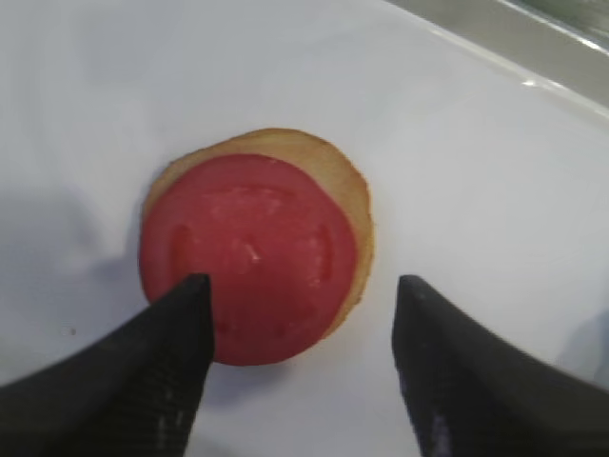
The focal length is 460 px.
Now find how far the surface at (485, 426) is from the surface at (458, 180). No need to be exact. ~6in
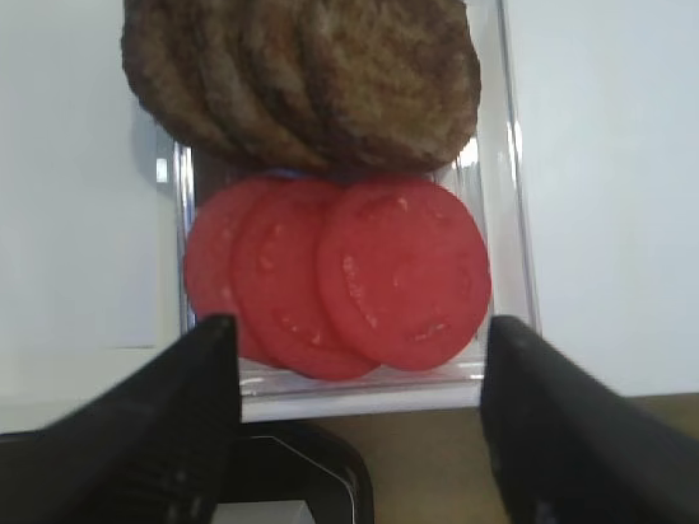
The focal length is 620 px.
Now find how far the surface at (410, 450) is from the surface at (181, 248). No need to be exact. ~31in
